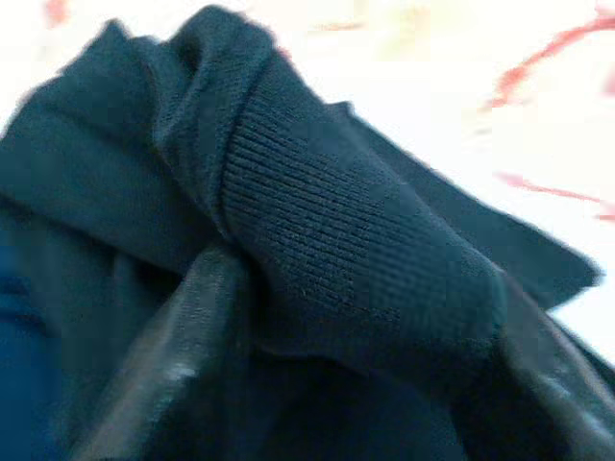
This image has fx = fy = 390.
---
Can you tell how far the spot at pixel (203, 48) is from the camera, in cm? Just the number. 7.6
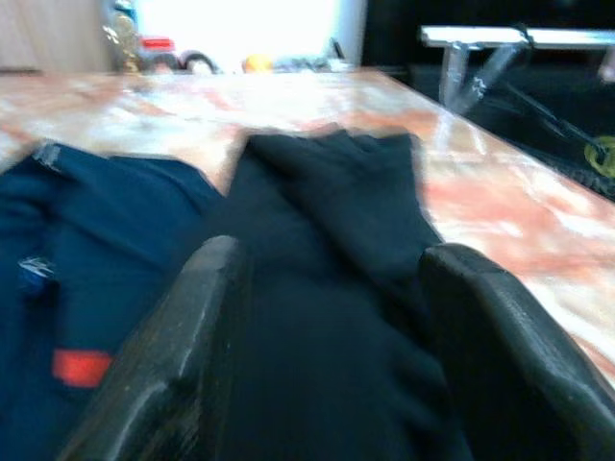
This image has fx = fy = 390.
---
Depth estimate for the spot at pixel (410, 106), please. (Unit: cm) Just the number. 61.8
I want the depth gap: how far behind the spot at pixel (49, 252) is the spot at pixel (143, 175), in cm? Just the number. 5.2
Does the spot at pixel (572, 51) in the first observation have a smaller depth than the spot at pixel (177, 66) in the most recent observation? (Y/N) Y
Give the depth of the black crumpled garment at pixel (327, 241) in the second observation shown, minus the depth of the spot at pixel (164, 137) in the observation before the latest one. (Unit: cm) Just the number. 13.7
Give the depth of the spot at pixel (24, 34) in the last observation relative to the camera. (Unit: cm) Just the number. 78.8
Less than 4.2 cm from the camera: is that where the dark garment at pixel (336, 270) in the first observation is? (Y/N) N
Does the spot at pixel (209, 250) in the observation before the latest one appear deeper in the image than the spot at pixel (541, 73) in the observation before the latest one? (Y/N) N
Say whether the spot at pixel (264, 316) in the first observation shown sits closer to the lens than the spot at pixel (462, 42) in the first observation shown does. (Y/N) Y
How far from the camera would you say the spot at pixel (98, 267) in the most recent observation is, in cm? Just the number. 19.6
